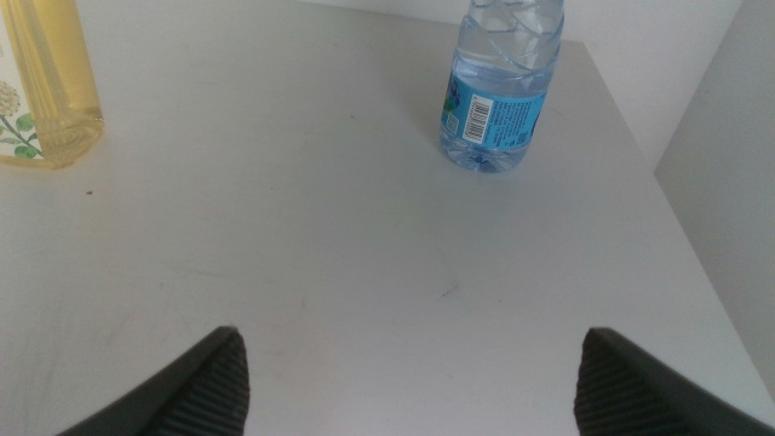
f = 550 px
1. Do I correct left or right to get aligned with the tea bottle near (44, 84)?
left
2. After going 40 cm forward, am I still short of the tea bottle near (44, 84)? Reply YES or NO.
NO
